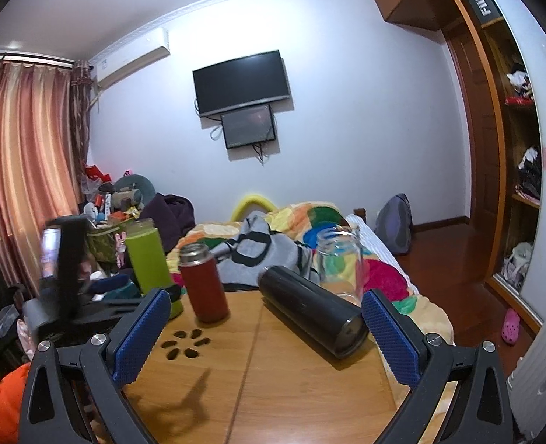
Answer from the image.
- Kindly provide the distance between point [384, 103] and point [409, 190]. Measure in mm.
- around 793 mm
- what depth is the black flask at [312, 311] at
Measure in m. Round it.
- around 0.26 m
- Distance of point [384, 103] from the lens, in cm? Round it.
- around 157 cm
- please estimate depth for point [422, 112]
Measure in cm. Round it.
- around 155 cm
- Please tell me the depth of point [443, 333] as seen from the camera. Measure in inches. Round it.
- around 12 in
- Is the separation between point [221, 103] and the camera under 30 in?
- no
